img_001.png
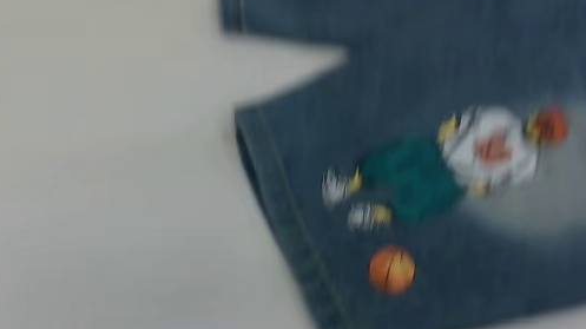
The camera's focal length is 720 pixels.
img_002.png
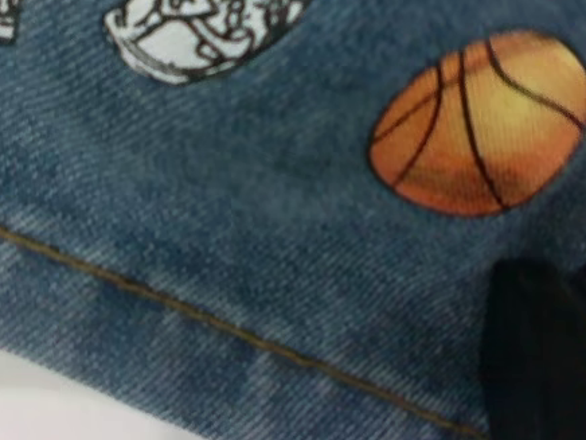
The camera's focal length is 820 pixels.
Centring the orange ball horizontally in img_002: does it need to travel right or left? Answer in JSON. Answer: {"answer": "left"}
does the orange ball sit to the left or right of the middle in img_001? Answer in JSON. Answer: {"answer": "right"}
